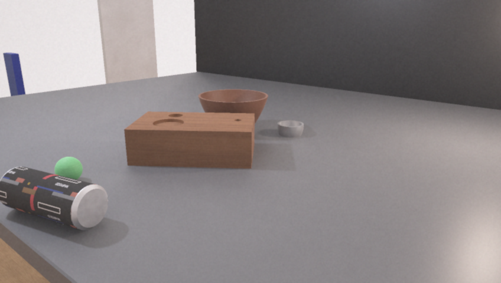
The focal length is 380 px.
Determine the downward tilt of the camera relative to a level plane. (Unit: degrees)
18 degrees
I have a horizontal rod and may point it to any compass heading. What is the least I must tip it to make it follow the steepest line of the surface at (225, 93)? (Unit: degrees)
73 degrees
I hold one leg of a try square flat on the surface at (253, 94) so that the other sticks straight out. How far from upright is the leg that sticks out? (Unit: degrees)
73 degrees
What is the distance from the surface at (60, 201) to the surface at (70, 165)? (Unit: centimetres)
14.3 centimetres
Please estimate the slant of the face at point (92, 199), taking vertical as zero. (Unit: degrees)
0 degrees
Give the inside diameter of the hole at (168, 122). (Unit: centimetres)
5.3 centimetres
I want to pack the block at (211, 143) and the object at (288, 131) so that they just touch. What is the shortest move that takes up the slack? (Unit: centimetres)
8.0 centimetres
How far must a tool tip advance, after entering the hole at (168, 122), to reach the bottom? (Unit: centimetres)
0.6 centimetres
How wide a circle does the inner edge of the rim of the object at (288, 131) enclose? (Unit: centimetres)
4.7 centimetres
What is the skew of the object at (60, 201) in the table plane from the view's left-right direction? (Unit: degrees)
25 degrees
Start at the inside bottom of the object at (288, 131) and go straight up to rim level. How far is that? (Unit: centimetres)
1.8 centimetres
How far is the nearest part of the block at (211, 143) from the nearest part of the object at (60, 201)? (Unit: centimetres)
14.5 centimetres
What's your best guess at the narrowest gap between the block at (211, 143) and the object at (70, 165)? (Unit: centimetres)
7.4 centimetres
